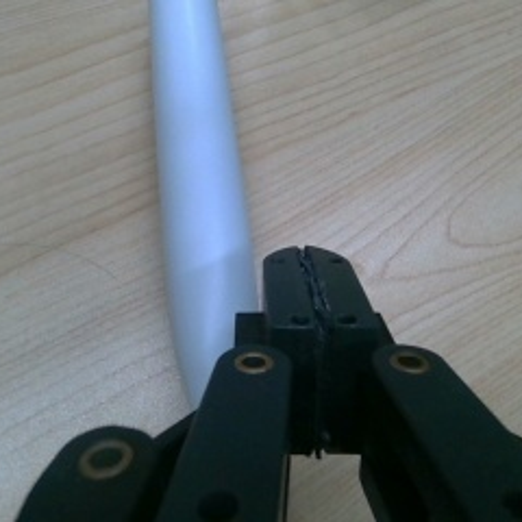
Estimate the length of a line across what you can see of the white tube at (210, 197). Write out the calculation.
True size ≈ 2.4 cm
Endpoints: (162, 203), (244, 194)
Size in the image = √((244 − 162)² + (203 − 194)²) = 82 px
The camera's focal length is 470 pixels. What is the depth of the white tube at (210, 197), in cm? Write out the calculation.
Depth = focal length × true size / size in the image = 470 × 2.4 / 82 = 13.8 cm
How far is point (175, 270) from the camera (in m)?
0.131
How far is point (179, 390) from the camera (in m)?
0.127
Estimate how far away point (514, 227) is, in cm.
15.7
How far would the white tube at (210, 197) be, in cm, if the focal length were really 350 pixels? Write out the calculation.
Depth = focal length × true size / size in the image = 350 × 2.4 / 82 = 10.2 cm
